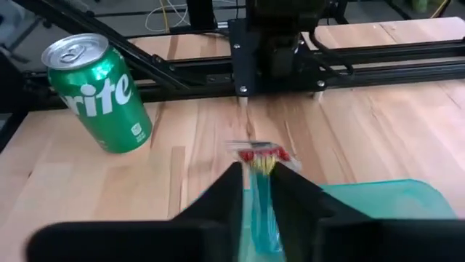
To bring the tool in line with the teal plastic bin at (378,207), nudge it right.
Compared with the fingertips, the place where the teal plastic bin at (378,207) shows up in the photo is lower.
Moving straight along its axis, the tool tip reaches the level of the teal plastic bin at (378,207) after 58 mm.
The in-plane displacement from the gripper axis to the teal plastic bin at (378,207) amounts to 102 mm right and 67 mm down.
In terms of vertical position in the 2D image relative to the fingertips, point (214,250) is further down.
